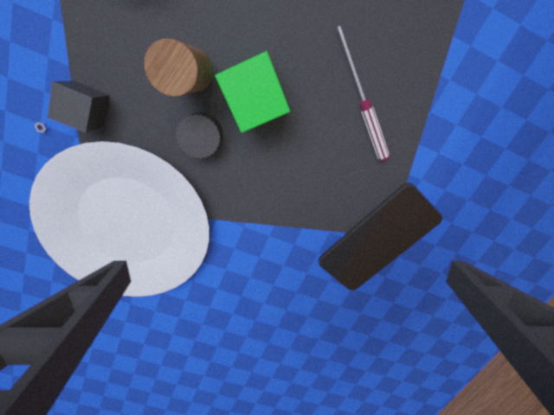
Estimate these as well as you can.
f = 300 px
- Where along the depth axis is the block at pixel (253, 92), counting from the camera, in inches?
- I'd estimate 10.0 in.
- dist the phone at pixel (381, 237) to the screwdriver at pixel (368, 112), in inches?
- Estimated: 6.1 in.
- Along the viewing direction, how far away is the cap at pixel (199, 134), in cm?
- Roughly 30.2 cm from the viewpoint.
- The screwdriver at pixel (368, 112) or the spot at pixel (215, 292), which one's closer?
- The screwdriver at pixel (368, 112) is the nearer one.
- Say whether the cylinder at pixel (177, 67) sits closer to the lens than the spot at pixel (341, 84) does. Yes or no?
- Yes.
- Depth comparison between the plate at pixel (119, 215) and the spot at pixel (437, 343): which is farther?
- The spot at pixel (437, 343), I'd say.
